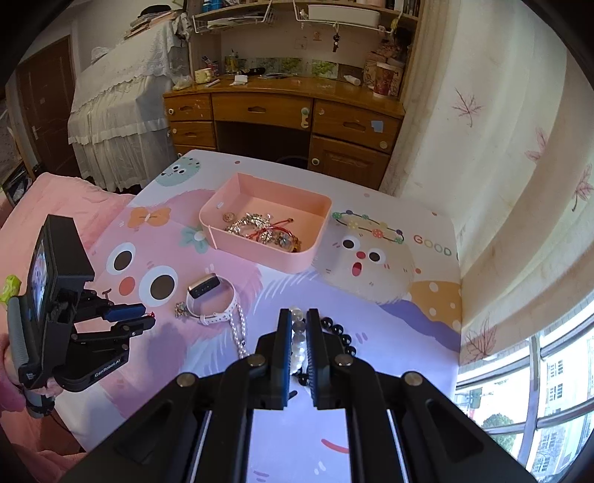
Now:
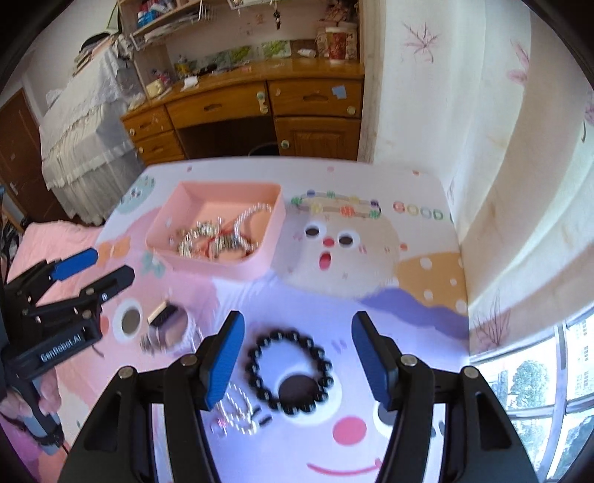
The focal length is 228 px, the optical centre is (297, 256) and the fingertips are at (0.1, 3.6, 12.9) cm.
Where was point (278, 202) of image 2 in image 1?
[328, 213]
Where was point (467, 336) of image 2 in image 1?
[459, 349]
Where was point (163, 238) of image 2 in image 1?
[217, 218]
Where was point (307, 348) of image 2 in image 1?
[338, 334]
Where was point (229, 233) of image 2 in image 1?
[278, 229]
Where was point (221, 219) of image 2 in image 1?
[269, 215]
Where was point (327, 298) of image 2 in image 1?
[356, 298]
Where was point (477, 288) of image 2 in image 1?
[471, 312]
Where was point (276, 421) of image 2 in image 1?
[301, 396]
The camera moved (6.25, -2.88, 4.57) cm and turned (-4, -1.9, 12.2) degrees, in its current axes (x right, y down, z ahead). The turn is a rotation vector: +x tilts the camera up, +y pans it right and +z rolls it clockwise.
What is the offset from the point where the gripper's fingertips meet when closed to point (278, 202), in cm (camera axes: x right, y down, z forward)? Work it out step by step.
Match in image 1: (328, 213)
Lens distortion: small
With the camera's turn undone = (328, 213) rotated by (4, 1.9, -12.2) degrees = (325, 190)
Disparity in x = 325 - 278 = 47 px
Pixels from centre = 325 - 297 = 28 px
Depth = (focal length * move right - pixels from centre * move ahead) / disparity = (228 * 6.25 - 28 * 4.57) / 47 = (1425 - 127.96) / 47 = 1297.04 / 47 = 27.6 cm
Right of the camera: about -2.4 cm
Down from the camera: about -6.6 cm
From the fingertips = (right, down, depth) - fingertips = (-2.4, -6.6, 27.6) - (0.1, 3.6, 12.9) = (-2.5, -10.2, 14.7) cm
Is that point where the fingertips would close? no
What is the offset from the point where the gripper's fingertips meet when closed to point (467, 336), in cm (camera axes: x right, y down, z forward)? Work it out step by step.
Match in image 1: (459, 349)
Lens distortion: too large to triangulate
Depth: about 19.8 cm
Right of the camera: about 19.8 cm
Down from the camera: about 9.3 cm
From the fingertips = (right, down, depth) - fingertips = (19.8, 9.3, 19.8) - (0.1, 3.6, 12.9) = (19.7, 5.7, 6.9) cm
Is that point where the fingertips would close? no
